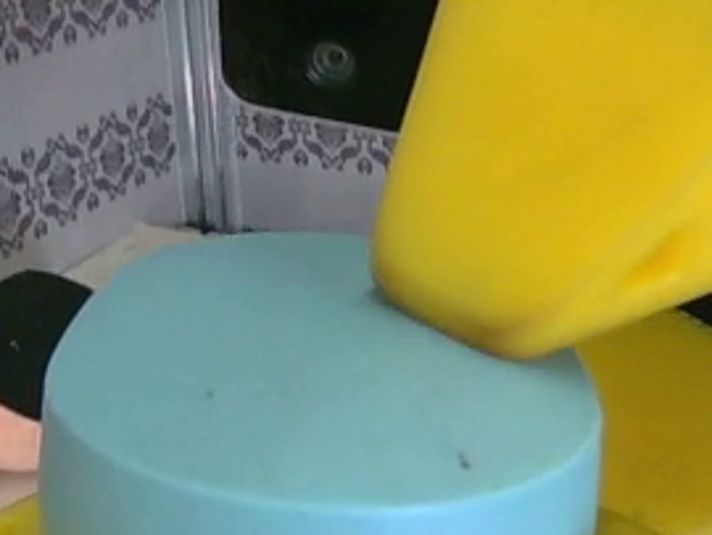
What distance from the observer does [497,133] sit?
78mm

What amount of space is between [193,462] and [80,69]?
0.75 m

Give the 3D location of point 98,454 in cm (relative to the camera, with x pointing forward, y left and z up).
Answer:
(6.2, 1.5, -1.1)

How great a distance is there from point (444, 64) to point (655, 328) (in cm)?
6.3

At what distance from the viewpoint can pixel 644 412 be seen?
12.1 centimetres

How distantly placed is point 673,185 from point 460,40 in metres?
0.02

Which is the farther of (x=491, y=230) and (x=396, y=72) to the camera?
(x=396, y=72)

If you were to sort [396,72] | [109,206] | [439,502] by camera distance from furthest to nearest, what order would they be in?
[109,206] → [396,72] → [439,502]

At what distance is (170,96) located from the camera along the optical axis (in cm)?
87.4

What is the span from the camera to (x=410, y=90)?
0.558 feet

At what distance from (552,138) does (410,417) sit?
23 mm

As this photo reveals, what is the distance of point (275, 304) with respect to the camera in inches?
3.13

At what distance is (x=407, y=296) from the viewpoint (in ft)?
0.27

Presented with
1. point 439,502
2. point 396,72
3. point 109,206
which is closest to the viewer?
point 439,502

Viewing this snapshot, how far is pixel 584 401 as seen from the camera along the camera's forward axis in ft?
0.25

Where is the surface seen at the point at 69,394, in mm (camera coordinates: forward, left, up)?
(68, 19, -8)

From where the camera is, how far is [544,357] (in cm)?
7.9

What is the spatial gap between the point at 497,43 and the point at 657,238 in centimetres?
1.9

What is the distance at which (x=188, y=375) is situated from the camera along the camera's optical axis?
0.228ft

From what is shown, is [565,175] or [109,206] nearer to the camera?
[565,175]

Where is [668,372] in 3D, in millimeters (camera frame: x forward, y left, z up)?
(126, -37, -12)

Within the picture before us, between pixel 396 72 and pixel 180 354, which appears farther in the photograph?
pixel 396 72
